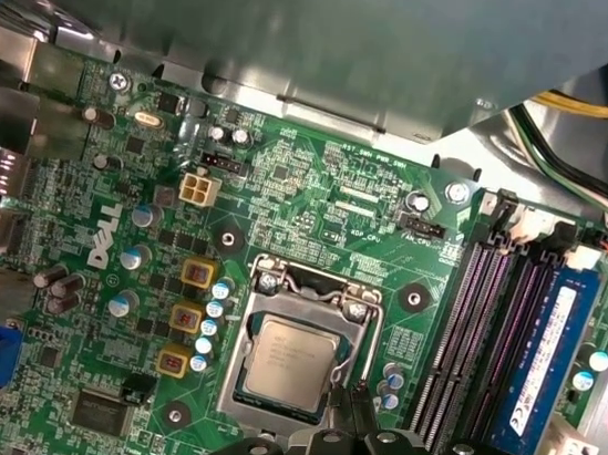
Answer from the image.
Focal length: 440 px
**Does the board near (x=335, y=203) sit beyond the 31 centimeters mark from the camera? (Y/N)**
N.

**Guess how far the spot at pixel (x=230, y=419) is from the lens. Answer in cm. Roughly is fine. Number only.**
18

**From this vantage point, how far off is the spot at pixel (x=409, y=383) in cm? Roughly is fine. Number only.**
17

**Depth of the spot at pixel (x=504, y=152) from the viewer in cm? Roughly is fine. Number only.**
17

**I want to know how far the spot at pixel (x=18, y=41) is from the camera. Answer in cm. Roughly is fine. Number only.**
14

